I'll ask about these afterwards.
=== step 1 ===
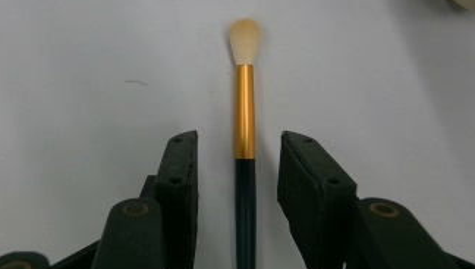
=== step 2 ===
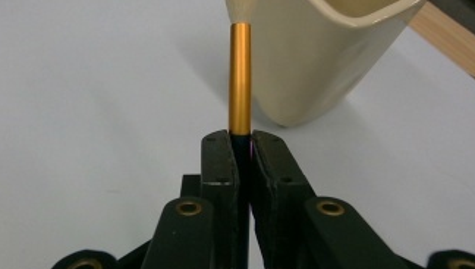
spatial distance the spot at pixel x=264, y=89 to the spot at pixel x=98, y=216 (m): 0.139
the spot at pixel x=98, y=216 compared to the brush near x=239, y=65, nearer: brush near x=239, y=65
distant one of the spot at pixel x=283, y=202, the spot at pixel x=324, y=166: spot at pixel x=324, y=166
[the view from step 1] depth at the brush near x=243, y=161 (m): 0.108
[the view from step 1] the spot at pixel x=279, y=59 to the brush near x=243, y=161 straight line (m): 0.045
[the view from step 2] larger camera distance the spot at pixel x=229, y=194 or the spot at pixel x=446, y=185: spot at pixel x=446, y=185
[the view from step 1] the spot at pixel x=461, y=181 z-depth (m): 0.138
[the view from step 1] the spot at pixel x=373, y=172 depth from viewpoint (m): 0.133
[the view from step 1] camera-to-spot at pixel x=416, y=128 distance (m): 0.135
